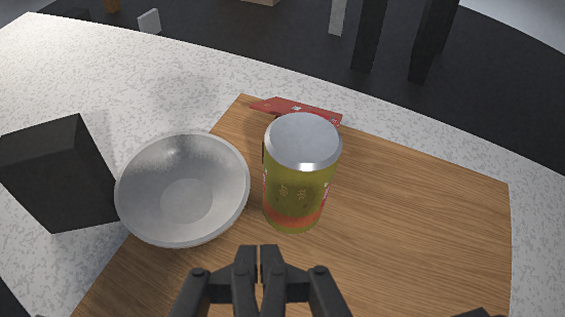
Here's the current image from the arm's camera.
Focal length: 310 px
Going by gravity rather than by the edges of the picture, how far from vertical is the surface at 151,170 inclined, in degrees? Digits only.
52

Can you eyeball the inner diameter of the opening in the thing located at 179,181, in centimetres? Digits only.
14.0

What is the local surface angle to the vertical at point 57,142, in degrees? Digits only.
90

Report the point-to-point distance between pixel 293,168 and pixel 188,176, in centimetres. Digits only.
17.4

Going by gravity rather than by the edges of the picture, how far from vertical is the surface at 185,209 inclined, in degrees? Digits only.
90

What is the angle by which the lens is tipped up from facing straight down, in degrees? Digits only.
39

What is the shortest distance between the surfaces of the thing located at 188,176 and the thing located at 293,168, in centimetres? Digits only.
1.3

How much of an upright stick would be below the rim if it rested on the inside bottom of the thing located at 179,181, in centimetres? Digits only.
3.7

